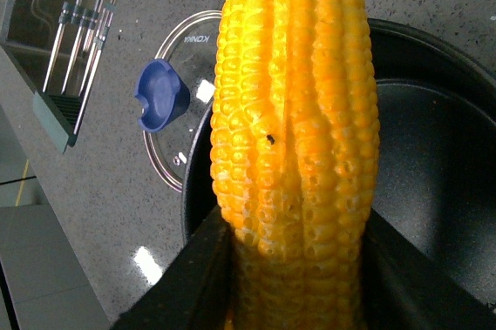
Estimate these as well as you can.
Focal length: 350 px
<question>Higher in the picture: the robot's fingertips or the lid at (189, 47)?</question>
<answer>the lid at (189, 47)</answer>
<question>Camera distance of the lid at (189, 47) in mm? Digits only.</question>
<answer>341</answer>
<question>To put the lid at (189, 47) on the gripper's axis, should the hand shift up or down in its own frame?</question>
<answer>down</answer>
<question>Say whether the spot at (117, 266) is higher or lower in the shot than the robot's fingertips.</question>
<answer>lower</answer>
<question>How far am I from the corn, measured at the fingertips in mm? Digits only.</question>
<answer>28</answer>
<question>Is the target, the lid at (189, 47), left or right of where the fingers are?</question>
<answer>left</answer>
